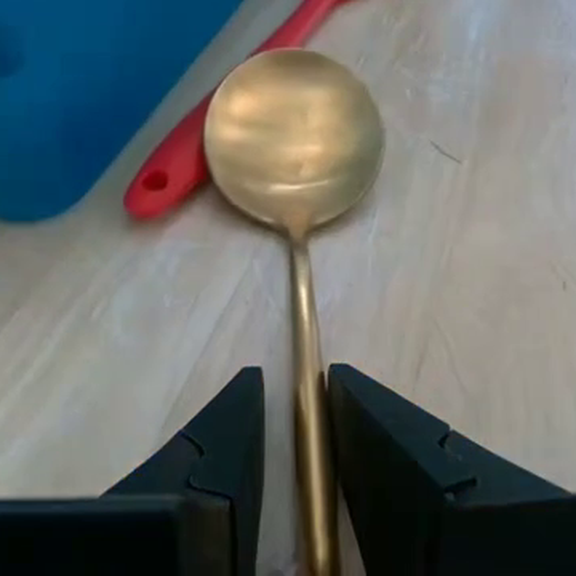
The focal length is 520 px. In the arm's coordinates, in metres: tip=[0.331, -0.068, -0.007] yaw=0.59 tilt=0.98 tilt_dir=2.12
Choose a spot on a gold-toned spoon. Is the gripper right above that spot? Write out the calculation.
Gold-toned spoon: pixel (295, 135)
Going straight down, the gripper lands at: (290, 385)
Offset right in the picture ≈ 0.003 m
Offset up in the picture ≈ 0.067 m
Picture right, in the arm's axes = (cos(yaw), sin(yaw)) = (cos(0.59), sin(0.59)) = (0.831, 0.556)
Picture up, in the arm's axes = (-sin(yaw), cos(yaw)) = (-0.556, 0.831)
Move = offset right × picture right + offset up × picture up = 0.003 × (0.831, 0.556) + 0.067 × (-0.556, 0.831) = (-0.035, 0.057) m
Target = tip + move = (0.331, -0.068) + (-0.035, 0.057) = (0.296, -0.011) m
Distance to move = √((-0.035)² + 0.057²) = 0.067 m
Lined up (within 0.02 m)? 0.067 ≥ 0.02, so no
